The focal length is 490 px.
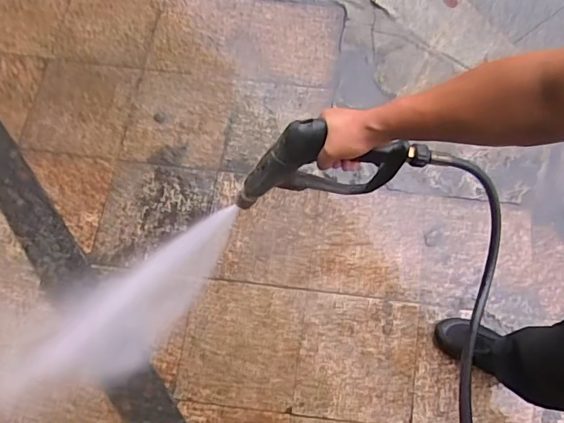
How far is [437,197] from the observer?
4.591 ft

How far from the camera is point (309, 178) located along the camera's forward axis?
2.359ft

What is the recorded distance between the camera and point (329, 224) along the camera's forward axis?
1406 millimetres

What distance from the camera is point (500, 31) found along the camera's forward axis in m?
1.551

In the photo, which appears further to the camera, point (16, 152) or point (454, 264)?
point (16, 152)

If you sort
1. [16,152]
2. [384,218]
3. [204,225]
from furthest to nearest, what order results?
[16,152] → [384,218] → [204,225]

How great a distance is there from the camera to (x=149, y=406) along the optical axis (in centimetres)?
131.7

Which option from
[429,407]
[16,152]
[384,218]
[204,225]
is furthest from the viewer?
[16,152]

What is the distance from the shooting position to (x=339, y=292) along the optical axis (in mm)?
1345

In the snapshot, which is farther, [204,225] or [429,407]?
[429,407]

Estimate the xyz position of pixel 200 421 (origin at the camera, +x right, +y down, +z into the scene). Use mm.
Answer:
(-196, 519, 1292)

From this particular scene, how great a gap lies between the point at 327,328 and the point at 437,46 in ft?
3.261

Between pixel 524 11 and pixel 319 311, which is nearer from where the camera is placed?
pixel 319 311

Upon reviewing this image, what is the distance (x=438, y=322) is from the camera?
1.294 meters

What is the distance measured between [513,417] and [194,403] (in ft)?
2.667

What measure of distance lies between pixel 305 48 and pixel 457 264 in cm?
84.6

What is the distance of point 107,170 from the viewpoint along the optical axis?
150.2 cm

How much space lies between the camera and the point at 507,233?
4.460ft

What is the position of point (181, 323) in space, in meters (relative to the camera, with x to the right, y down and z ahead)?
(-0.257, 0.289, 1.345)

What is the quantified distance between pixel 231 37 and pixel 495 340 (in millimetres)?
1217

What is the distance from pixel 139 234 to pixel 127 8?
0.782m

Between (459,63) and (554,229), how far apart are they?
0.615m

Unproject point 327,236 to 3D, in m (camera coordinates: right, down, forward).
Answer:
(0.134, 0.068, 1.397)
